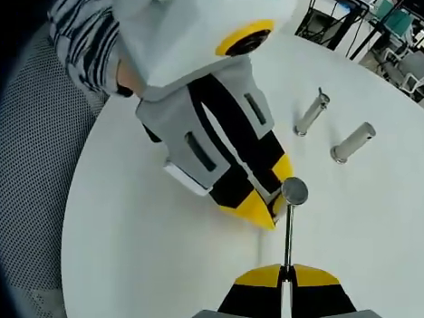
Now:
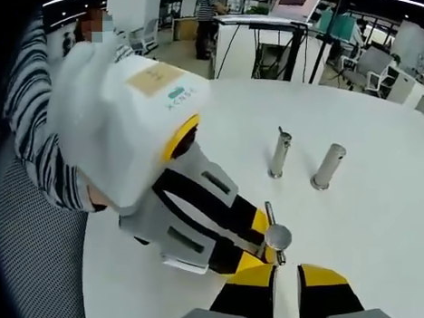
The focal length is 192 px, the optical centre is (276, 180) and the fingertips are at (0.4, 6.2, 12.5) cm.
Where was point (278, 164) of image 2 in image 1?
[306, 123]
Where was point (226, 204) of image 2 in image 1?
[257, 134]
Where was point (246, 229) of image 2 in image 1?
[266, 169]
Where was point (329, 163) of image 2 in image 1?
[355, 139]
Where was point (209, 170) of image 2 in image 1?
[253, 95]
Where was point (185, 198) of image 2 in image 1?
[214, 114]
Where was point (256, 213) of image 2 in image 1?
[282, 157]
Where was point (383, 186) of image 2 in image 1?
[394, 182]
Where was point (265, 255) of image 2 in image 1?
[274, 204]
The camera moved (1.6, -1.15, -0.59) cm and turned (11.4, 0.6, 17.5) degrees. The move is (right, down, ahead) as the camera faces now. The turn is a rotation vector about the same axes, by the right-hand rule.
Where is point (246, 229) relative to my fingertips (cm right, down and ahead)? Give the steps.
In image 1: (266, 169)
Lens distortion: small
Corrected for the turn = (266, 169) rotated by (-11.4, -0.6, -17.5) degrees = (267, 211)
Disparity in x = 267 - 246 = 21 px
Pixels from centre = 267 - 276 = -9 px
Depth = (focal length · move right - pixels from centre · move ahead) / disparity = (192 · 1.6 - (-9) · (-0.59)) / 21 = (307.2 - 5.31) / 21 = 301.89 / 21 = 14.4 cm
Right of the camera = (x - centre x) · depth / focal length = (246 - 276) · 14.4 / 192 = -2.2 cm
Down from the camera = (y - centre y) · depth / focal length = (229 - 180) · 14.4 / 192 = 3.7 cm
From the fingertips = (right, down, depth) - fingertips = (-2.2, 3.7, 14.4) - (0.4, 6.2, 12.5) = (-2.6, -2.5, 1.9) cm
Between the fingers? no
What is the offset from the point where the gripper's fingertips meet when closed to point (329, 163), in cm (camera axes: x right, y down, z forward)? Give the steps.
In image 1: (355, 139)
Lens distortion: too large to triangulate
Depth by eye ≈ 22.0 cm
Right of the camera ≈ 6.3 cm
Down from the camera ≈ -2.1 cm
From the fingertips = (right, down, depth) - fingertips = (6.3, -2.1, 22.0) - (0.4, 6.2, 12.5) = (5.9, -8.3, 9.5) cm
Between the fingers? no
